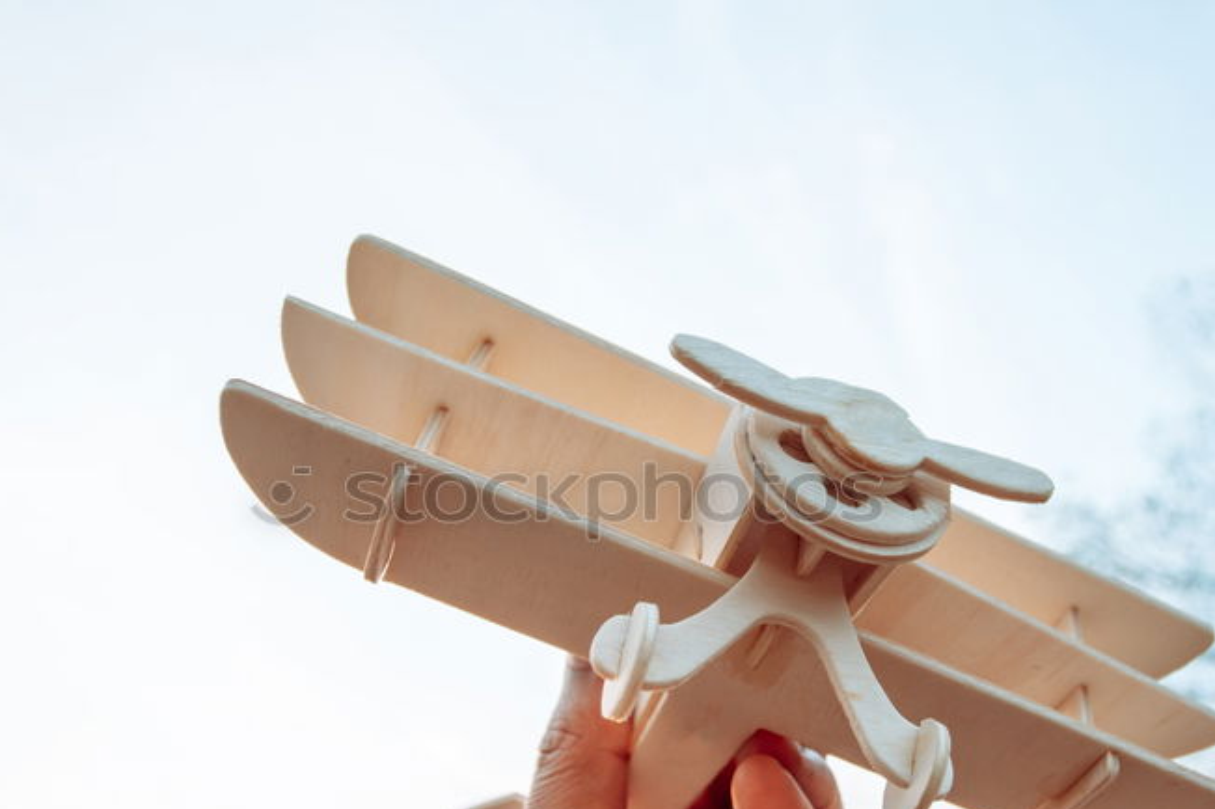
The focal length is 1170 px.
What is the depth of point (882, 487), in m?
0.224
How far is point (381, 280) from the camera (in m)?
0.276
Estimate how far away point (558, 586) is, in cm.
23.7
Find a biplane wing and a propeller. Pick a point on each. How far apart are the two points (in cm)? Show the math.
Biplane wing: at (623, 567), depth: about 23.3 cm
Propeller: at (858, 424), depth: about 22.3 cm
Gap in the image plane: about 5.2 cm
Depth gap = 23.3 - 22.3 = 1.0 cm
Straight-line distance = sqrt(gap in the image plane^2 + depth gap^2) = sqrt(5.2^2 + 1.0^2) = 5.3 cm
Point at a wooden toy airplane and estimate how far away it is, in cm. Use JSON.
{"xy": [714, 580], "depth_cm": 23.4}
